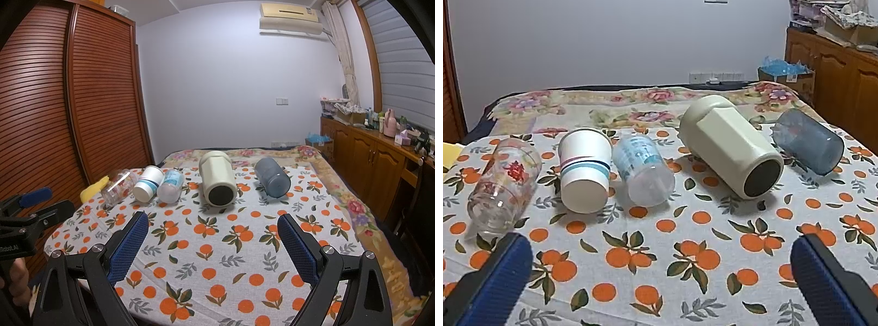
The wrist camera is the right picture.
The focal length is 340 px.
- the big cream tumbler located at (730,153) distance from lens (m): 0.385
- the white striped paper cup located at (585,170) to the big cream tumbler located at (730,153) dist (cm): 16.5
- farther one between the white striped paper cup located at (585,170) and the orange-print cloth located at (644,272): white striped paper cup
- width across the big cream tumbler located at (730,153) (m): 0.074
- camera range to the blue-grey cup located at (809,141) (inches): 17.5
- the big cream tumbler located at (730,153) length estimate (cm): 15.2
